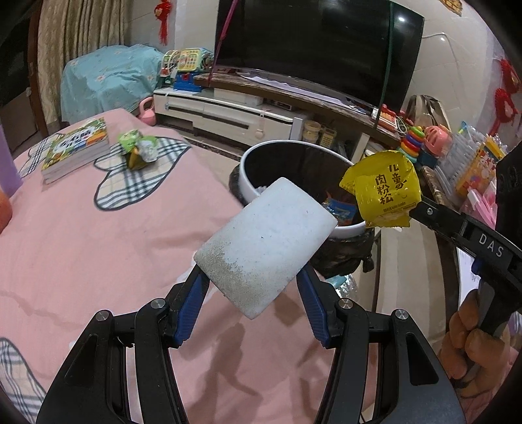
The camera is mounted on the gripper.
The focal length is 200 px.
the white foam block at [251, 259] width	5 centimetres.
